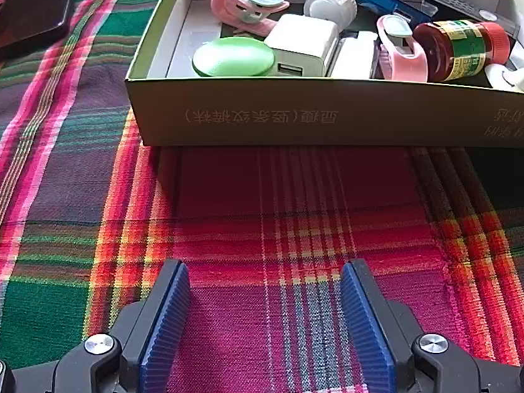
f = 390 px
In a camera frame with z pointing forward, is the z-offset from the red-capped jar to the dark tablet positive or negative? Positive.
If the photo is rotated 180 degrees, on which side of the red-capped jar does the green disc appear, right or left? Right.
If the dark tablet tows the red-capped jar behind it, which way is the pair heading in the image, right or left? Left.
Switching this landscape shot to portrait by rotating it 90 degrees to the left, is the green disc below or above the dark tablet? Above.
